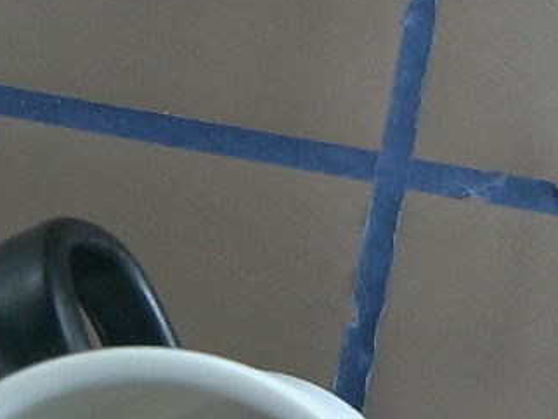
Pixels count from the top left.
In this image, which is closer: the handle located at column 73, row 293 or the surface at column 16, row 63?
the handle located at column 73, row 293

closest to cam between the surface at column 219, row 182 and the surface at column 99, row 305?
the surface at column 99, row 305

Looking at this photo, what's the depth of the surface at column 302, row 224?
23.9 cm

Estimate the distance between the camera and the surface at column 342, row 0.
25.4 cm

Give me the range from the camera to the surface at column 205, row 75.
25.5 cm

